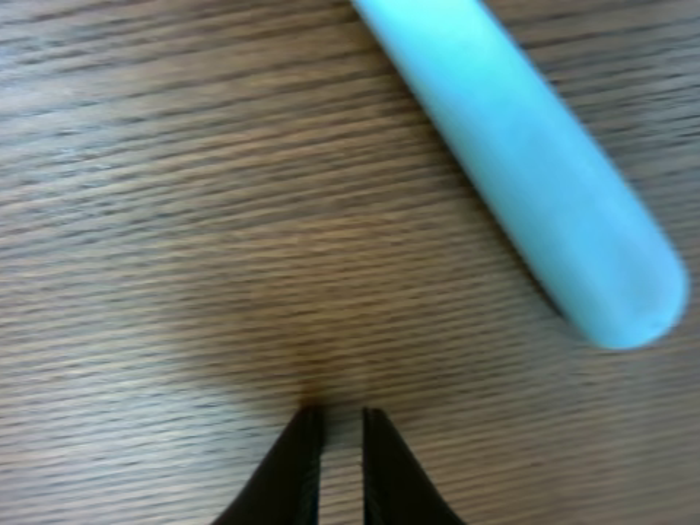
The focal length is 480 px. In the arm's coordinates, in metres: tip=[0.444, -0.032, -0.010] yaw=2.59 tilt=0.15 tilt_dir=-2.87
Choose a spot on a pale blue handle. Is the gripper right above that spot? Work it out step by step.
Pale blue handle: pixel (582, 228)
Spot straight below the gripper: (338, 421)
Gap right in the image ≈ 0.039 m
Gap up in the image ≈ 0.044 m
Image right, in the arm's axes = (cos(yaw), sin(yaw)) = (cos(2.59), sin(2.59)) = (-0.852, 0.524)
Image up, in the arm's axes = (-sin(yaw), cos(yaw)) = (-0.524, -0.852)
Move = gap right × image right + gap up × image up = 0.039 × (-0.852, 0.524) + 0.044 × (-0.524, -0.852) = (-0.056, -0.017) m
New position = tip + move = (0.444, -0.032) + (-0.056, -0.017) = (0.388, -0.049) m
Length of the move = √((-0.056)² + (-0.017)²) = 0.059 m
Lined up (within 0.02 m)? 0.059 ≥ 0.02, so no
